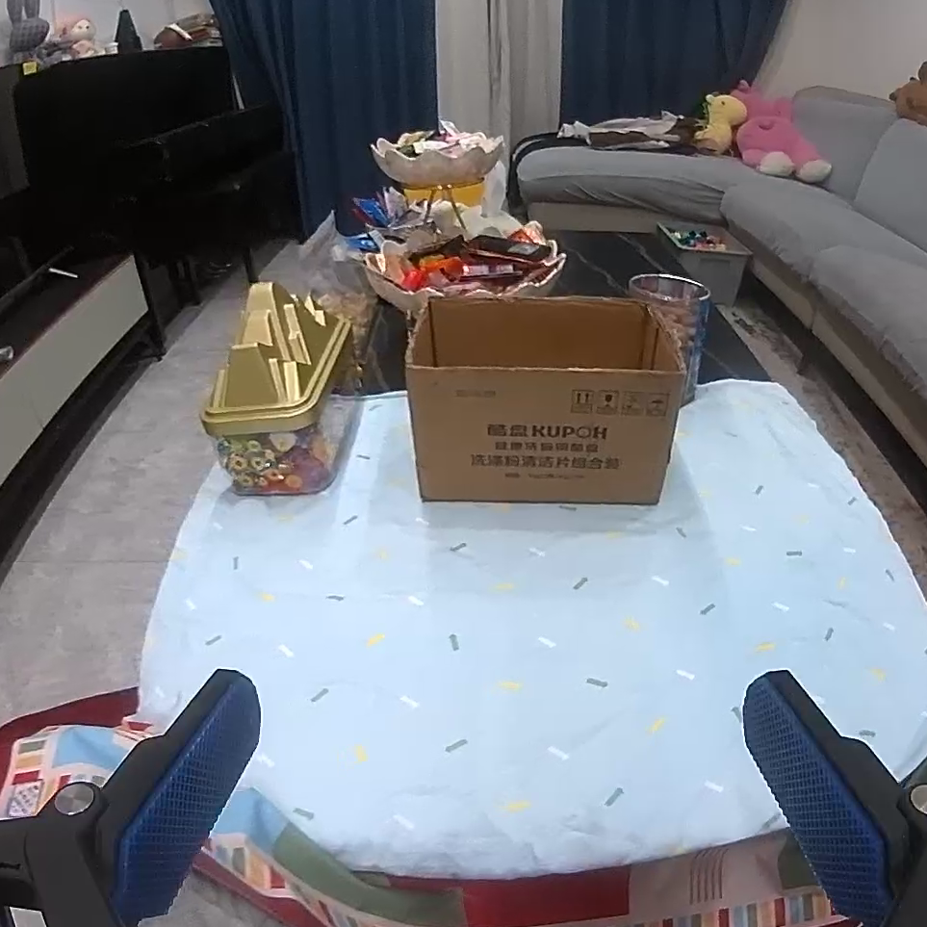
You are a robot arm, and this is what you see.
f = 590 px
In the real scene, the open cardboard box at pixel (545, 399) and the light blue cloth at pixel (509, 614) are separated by 180 millimeters, point to point.
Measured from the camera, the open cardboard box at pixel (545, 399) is 488 millimeters away.
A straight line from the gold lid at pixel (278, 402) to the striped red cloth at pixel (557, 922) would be 521 millimeters long.
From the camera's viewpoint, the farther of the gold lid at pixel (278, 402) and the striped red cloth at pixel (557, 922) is the gold lid.
